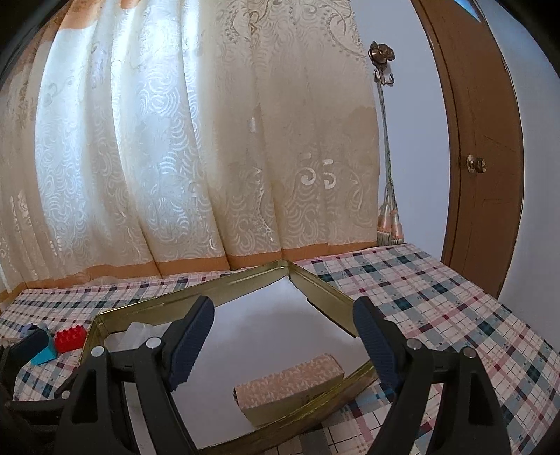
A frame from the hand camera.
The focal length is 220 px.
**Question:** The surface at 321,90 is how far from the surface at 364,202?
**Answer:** 21cm

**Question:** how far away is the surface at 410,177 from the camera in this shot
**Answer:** 43cm

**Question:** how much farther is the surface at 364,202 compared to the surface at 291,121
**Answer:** 8cm

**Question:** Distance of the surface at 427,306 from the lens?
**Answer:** 23cm

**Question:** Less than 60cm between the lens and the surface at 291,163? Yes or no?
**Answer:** Yes

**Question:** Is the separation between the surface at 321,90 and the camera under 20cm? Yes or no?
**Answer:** No

